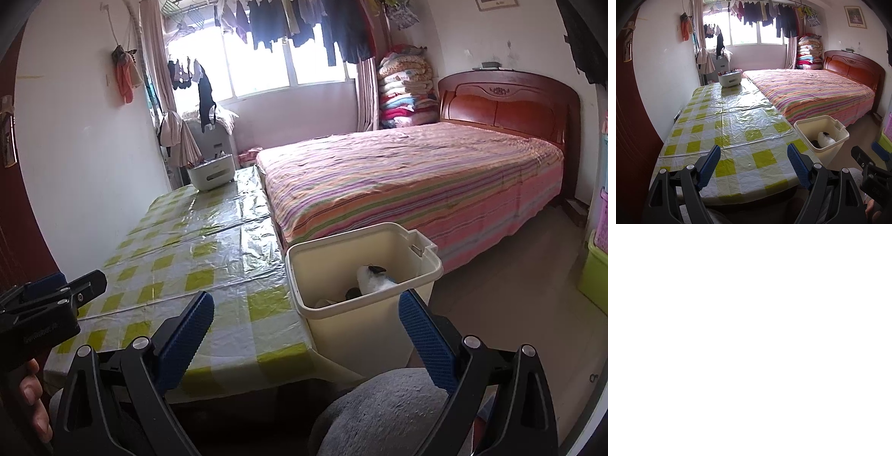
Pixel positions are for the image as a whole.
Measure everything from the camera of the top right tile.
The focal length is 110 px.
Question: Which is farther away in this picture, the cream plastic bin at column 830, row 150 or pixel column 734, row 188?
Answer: The cream plastic bin at column 830, row 150 is the farther one.

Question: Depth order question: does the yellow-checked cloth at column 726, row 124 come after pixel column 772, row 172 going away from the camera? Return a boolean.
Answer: true

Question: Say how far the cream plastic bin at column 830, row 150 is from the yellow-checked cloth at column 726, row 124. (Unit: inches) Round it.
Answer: Approximately 16 in.

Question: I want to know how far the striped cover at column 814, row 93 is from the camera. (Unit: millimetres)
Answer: 637 mm, roughly.

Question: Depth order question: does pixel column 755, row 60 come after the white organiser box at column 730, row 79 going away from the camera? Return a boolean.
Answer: true

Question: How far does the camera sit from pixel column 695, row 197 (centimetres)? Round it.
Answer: About 4 cm from the camera.

